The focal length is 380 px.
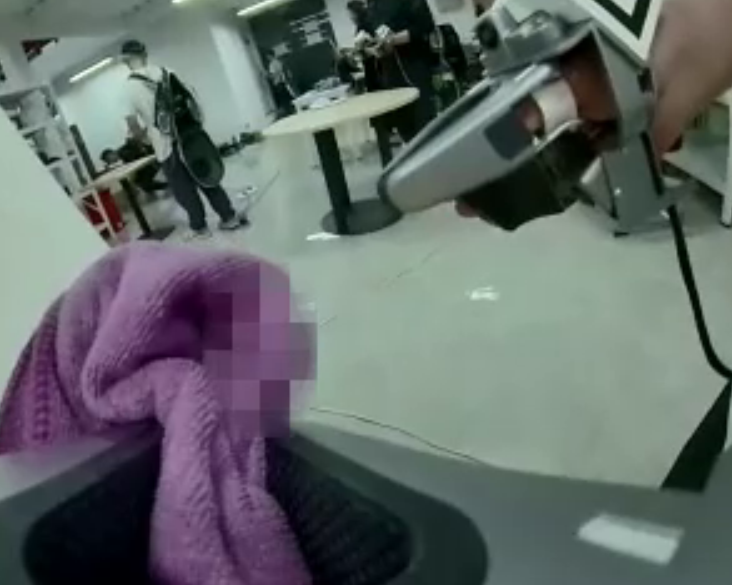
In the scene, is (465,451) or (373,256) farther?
(373,256)

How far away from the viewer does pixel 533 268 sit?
181.3cm

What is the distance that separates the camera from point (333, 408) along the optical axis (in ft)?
4.312

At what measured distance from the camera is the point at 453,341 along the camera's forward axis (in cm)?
152.2

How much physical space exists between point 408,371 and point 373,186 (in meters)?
2.077

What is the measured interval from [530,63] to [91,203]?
4.381 m

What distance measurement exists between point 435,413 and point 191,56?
17.120ft

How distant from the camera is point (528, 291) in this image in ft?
5.549

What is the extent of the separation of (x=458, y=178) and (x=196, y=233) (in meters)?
3.105

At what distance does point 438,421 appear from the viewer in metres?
1.233

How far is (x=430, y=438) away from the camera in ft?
3.876

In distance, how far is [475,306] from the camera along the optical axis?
167.2 cm

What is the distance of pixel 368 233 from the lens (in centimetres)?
240.5

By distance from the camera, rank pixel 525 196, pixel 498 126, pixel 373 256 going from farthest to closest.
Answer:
pixel 373 256 > pixel 525 196 > pixel 498 126

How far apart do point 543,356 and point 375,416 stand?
0.613m

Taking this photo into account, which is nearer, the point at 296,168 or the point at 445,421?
the point at 445,421

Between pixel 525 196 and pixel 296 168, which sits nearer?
pixel 525 196

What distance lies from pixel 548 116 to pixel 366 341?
143.3 centimetres

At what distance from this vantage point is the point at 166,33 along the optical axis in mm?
3875

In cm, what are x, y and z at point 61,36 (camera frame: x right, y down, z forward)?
(-342.5, -315.2, 286.0)

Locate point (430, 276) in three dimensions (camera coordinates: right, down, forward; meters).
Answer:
(0.310, -0.074, 1.907)

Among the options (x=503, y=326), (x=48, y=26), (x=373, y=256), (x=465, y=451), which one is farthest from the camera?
(x=48, y=26)

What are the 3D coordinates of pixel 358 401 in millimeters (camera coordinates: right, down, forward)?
(-15, 371, 1333)
